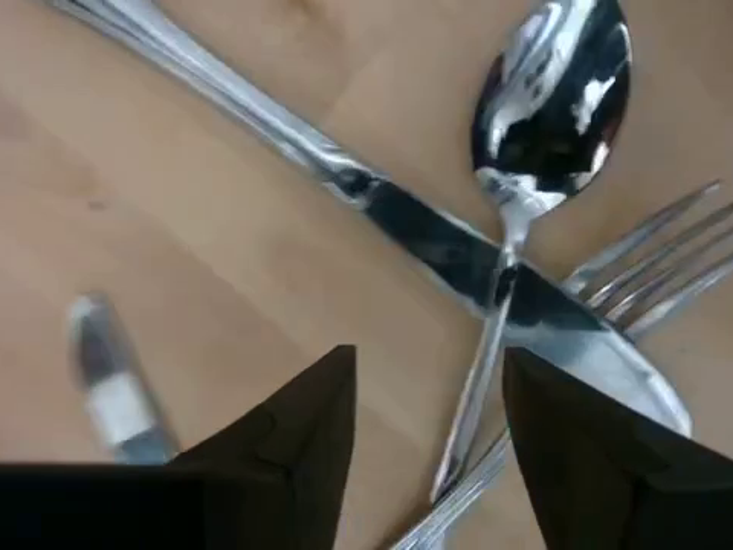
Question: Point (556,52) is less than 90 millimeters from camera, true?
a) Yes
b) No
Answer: b)

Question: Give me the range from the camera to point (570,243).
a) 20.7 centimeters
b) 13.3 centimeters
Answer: b)

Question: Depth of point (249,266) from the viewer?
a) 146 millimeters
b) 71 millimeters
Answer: a)

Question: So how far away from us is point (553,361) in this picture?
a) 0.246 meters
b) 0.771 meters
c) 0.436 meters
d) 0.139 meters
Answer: d)

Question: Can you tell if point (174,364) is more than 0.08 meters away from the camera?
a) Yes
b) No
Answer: a)

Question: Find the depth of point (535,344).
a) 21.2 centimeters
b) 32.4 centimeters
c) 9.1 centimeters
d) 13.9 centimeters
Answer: d)

